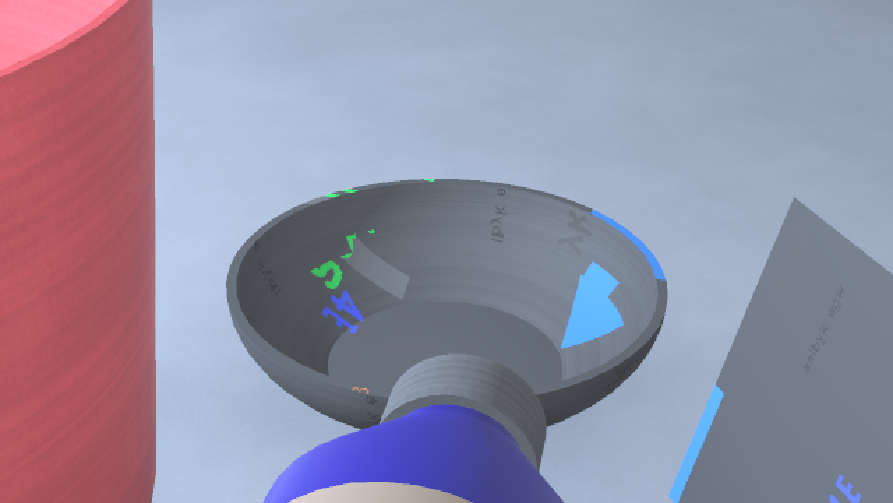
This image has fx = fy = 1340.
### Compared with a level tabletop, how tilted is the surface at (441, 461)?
8°

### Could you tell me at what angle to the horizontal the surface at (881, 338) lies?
74°

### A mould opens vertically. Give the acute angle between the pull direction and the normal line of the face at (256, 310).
56°

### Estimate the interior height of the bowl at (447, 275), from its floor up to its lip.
0.9in

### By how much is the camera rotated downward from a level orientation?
29°

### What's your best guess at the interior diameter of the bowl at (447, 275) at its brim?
3.7in

